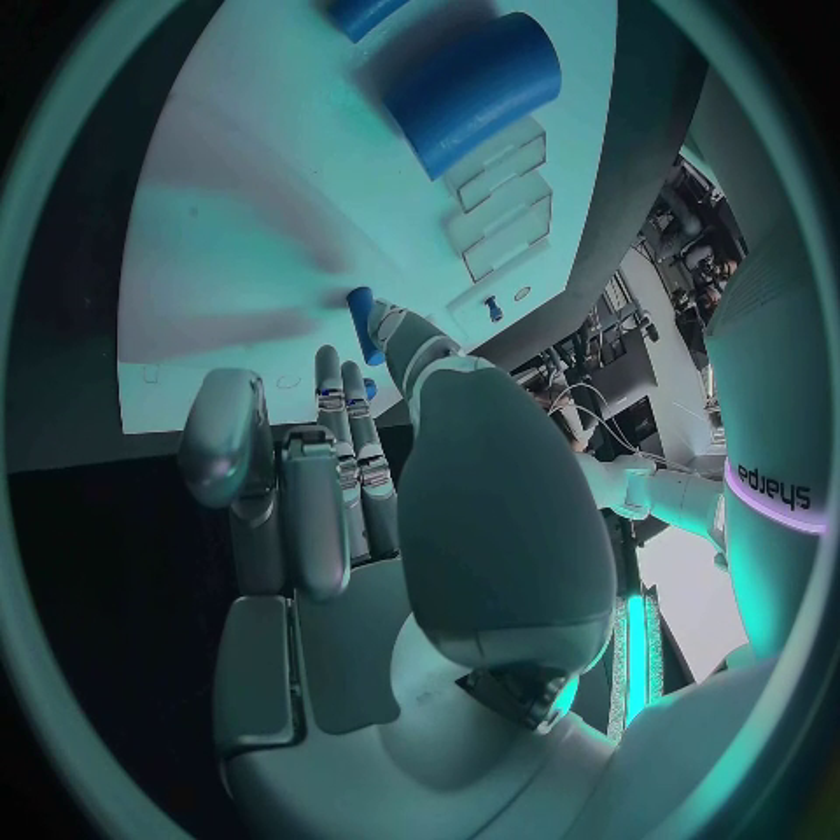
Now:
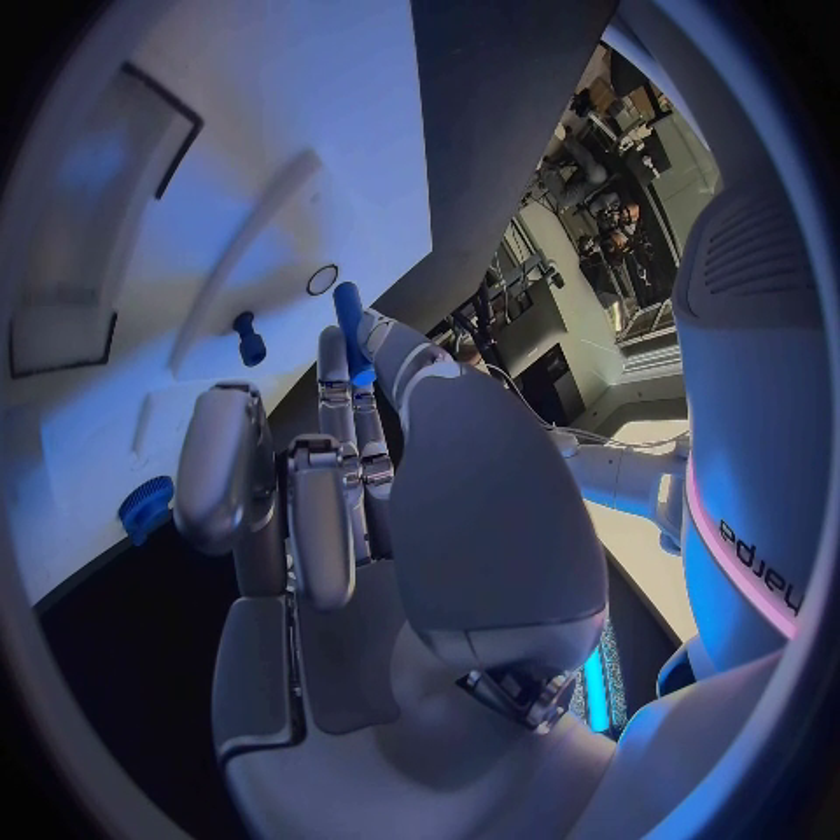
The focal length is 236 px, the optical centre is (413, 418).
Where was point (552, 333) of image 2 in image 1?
[642, 385]
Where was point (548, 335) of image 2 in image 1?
[638, 386]
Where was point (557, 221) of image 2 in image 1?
[654, 271]
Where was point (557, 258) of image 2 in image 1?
[652, 309]
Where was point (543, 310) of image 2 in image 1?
[635, 360]
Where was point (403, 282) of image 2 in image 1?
[541, 308]
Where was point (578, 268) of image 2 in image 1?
[673, 323]
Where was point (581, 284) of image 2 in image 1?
[676, 340]
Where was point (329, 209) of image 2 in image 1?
[539, 261]
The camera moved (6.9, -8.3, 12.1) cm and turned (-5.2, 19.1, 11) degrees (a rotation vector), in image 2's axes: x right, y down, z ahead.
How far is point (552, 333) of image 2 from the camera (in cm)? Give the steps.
Match in image 1: (642, 385)
Lens distortion: too large to triangulate
Depth ≈ 129.0 cm
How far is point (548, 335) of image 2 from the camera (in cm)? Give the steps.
Match in image 1: (638, 386)
Lens distortion: too large to triangulate
Depth ≈ 129.7 cm
